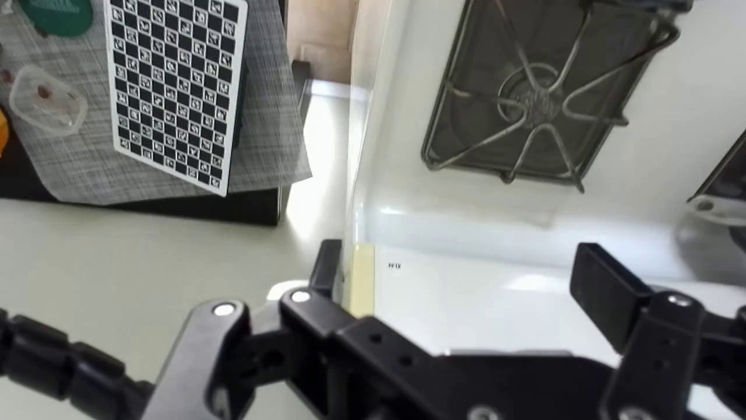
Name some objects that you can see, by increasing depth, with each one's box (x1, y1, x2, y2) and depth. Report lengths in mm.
- black metal burner grate: [423, 0, 680, 192]; 501 mm
- white gas stove: [345, 0, 746, 364]; 573 mm
- black white checkerboard: [106, 0, 248, 196]; 615 mm
- clear plastic container: [10, 65, 88, 136]; 674 mm
- orange object: [0, 110, 10, 157]; 683 mm
- gray cloth placemat: [0, 0, 311, 205]; 739 mm

